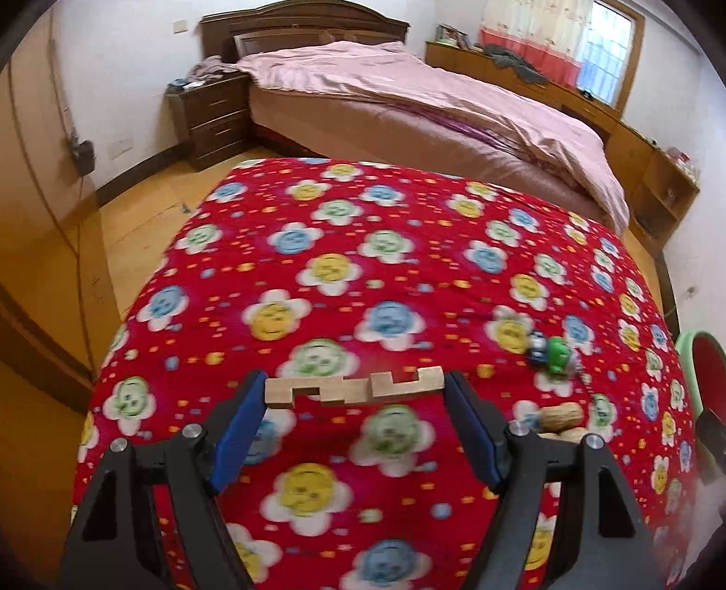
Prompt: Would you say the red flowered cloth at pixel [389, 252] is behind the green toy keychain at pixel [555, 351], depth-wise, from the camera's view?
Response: yes

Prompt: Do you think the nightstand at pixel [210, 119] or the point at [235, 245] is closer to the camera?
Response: The point at [235, 245].

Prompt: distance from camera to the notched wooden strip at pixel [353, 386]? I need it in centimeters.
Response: The camera is 11.3 cm from the notched wooden strip at pixel [353, 386].

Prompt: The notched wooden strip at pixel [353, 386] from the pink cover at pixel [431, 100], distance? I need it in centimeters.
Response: They're about 104.0 cm apart.

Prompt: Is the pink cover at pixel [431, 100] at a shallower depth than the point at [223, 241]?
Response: no

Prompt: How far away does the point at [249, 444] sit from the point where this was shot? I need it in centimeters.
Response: Estimated at 8.4 cm.

